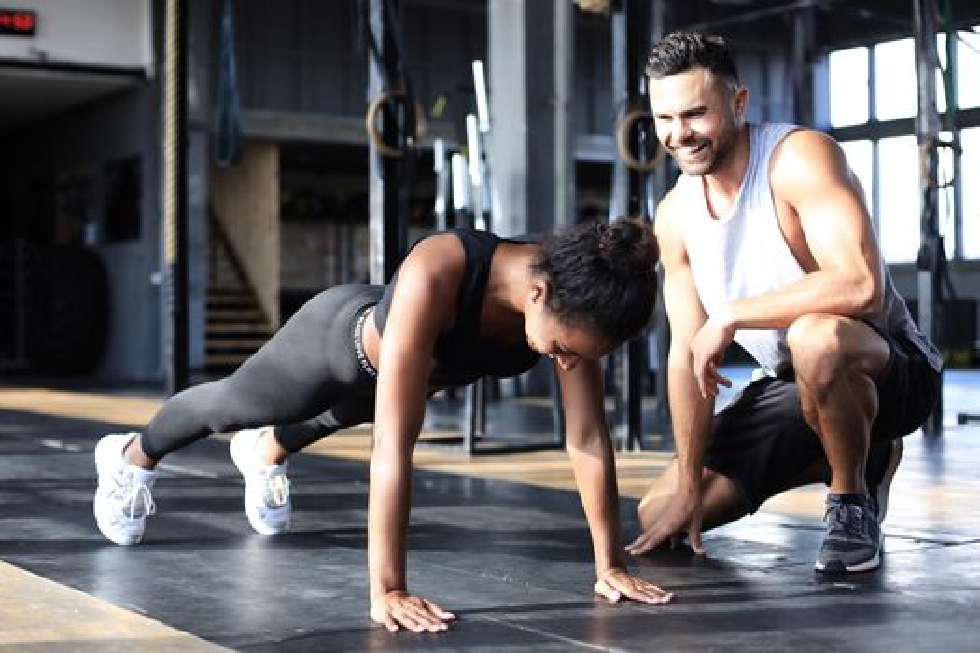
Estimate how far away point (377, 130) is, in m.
4.258
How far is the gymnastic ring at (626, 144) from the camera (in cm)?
430.9
